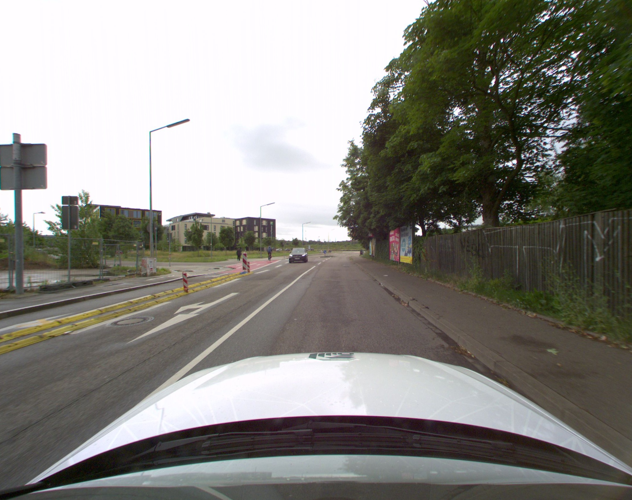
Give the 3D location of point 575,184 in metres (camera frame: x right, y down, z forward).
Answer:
(5.35, -1.33, 5.44)

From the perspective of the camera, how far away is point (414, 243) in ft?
52.3

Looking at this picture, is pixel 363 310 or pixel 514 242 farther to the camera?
pixel 514 242

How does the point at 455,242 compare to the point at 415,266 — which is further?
the point at 415,266

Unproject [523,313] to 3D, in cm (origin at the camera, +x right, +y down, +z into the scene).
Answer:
(422, 128, 544)

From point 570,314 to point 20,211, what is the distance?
49.0 feet

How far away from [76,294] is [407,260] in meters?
16.2

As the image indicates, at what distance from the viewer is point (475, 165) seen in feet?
20.9

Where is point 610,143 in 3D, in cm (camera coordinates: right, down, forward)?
(429, -153, 381)

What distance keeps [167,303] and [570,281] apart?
9.50 metres

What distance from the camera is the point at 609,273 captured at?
15.2ft

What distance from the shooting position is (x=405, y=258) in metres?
18.5

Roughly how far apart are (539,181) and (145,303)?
1194 cm

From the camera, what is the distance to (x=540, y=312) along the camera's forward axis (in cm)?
529

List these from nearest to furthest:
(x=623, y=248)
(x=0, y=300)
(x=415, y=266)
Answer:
(x=623, y=248), (x=0, y=300), (x=415, y=266)

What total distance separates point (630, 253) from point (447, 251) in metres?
7.33

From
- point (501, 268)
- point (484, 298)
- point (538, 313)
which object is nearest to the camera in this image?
point (538, 313)

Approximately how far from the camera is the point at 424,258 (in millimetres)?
14678

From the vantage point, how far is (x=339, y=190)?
79.8ft

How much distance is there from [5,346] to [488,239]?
1108cm

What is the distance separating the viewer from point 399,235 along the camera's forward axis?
20.7 metres

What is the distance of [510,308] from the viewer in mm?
5924

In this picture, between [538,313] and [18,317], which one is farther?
[18,317]
